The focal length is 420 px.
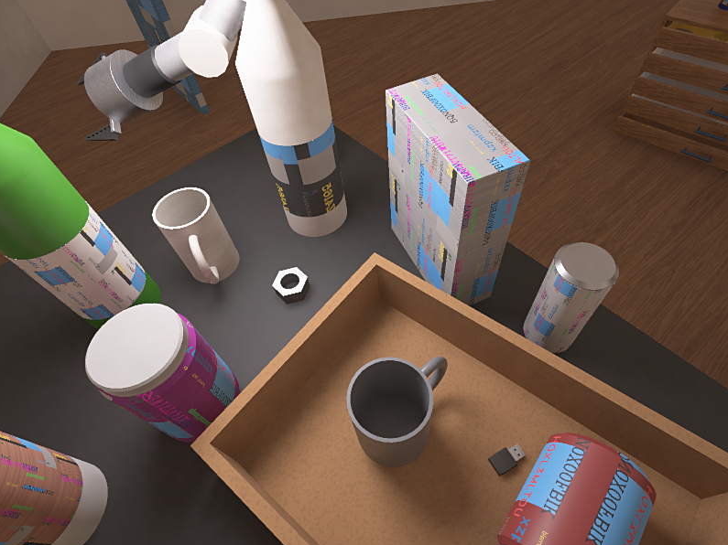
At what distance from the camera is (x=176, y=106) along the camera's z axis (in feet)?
7.98

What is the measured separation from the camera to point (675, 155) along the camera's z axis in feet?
6.09

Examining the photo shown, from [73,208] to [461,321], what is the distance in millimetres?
395

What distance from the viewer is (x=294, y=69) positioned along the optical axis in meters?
0.41

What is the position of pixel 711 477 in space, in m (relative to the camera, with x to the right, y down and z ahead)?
(0.281, 0.166, 0.341)

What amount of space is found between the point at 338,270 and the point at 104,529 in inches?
14.22

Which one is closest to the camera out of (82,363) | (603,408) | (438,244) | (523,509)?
(523,509)

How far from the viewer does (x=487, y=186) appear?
0.35 metres

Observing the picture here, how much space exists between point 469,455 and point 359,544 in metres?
0.13

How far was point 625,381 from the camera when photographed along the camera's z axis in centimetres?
43.9

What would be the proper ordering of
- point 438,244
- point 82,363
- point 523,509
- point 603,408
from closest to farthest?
1. point 523,509
2. point 603,408
3. point 438,244
4. point 82,363

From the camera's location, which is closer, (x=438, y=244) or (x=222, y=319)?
(x=438, y=244)

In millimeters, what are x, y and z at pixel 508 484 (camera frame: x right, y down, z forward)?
(134, 196, 390)

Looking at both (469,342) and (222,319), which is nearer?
(469,342)

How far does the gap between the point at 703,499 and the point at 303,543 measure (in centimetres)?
34.5

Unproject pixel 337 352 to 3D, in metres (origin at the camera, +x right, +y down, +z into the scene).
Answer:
(-0.030, 0.092, 0.483)

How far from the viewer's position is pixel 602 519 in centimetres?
29.9

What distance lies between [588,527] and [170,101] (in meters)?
2.79

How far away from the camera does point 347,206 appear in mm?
624

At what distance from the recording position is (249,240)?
0.60m

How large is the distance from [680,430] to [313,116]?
0.44 metres

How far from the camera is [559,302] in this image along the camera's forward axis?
1.275 ft
